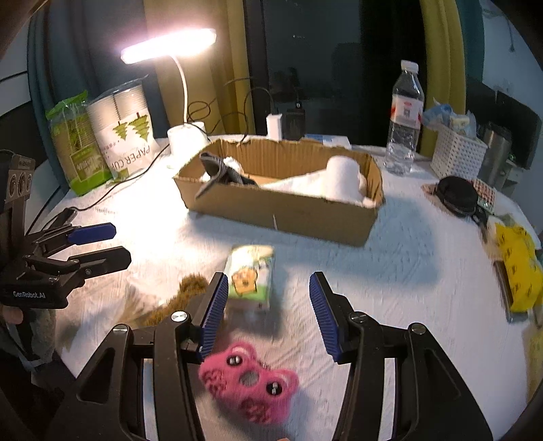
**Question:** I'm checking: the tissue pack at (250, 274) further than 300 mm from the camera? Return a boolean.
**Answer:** False

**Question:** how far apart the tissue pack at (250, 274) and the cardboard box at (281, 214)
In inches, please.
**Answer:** 3.2 in.

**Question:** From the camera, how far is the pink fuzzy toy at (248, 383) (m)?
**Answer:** 0.114 m.

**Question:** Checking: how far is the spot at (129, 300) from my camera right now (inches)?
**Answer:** 6.6 in.

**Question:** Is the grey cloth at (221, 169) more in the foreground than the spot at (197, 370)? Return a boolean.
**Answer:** False

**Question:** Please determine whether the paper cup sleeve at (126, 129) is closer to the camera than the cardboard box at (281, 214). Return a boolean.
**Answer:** False

